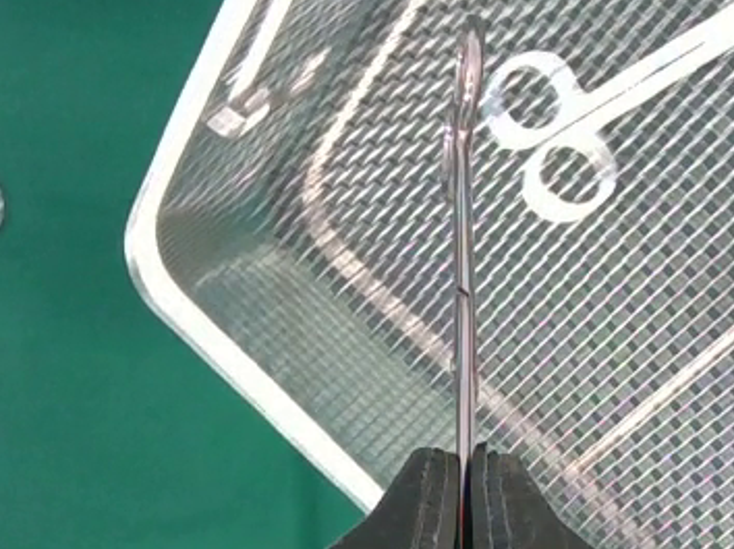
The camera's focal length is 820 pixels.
I want to know how far pixel (200, 299) is from the camera. Report lengths in cm. A rough figure will do. Approximately 28 centimetres.
I want to know how far pixel (614, 402) is from the camera. Report lengths in cm. A rough figure will do. Approximately 28 centimetres.
I want to know how far pixel (86, 402) is from the camera. Report lengths in cm. A rough figure will do. Approximately 43 centimetres.
